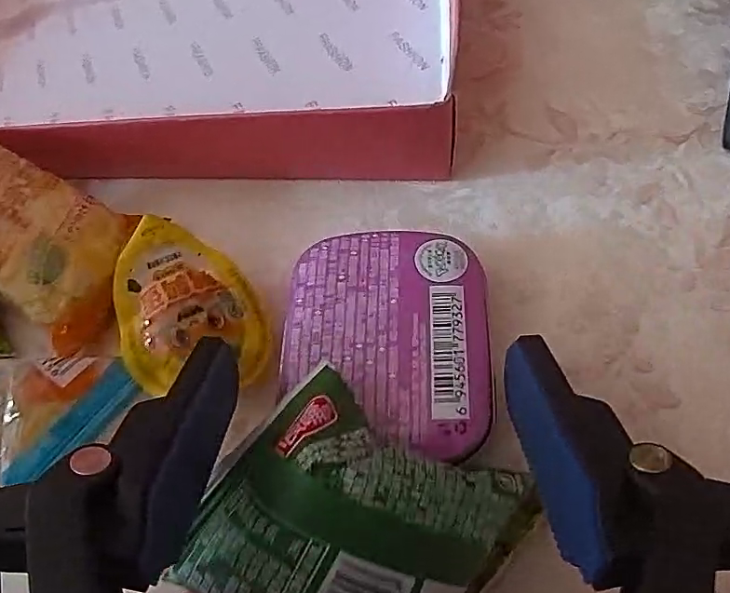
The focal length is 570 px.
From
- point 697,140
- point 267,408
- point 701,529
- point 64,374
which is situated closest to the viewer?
point 701,529

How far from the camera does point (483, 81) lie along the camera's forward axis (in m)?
0.180

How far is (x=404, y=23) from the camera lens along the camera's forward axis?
0.193 meters

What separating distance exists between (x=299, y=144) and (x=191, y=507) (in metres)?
0.100

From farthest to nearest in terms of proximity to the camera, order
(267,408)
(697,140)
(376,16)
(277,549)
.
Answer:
1. (376,16)
2. (697,140)
3. (267,408)
4. (277,549)

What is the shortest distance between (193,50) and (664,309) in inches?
7.34

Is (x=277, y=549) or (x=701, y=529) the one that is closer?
(x=701, y=529)

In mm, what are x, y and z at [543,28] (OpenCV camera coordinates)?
(68, -99, 191)

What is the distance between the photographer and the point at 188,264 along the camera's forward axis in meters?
0.140

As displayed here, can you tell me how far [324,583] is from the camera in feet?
0.291

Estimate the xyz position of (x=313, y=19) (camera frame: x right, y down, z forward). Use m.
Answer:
(-0.020, -0.105, 0.199)

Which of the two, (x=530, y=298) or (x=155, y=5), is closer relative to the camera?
(x=530, y=298)

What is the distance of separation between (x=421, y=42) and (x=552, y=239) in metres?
0.089

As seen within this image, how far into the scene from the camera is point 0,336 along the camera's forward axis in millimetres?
146

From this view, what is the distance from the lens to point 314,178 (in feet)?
0.544

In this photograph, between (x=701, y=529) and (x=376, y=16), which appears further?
(x=376, y=16)

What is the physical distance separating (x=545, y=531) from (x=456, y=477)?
34 mm

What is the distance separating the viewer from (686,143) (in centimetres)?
16.2

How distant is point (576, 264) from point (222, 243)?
0.099 meters

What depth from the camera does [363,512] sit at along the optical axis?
0.091m

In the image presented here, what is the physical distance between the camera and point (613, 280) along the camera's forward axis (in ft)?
0.473

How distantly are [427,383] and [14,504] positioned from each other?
0.082m

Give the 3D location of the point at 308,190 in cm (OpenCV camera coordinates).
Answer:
(-1.7, -3.1, 16.6)
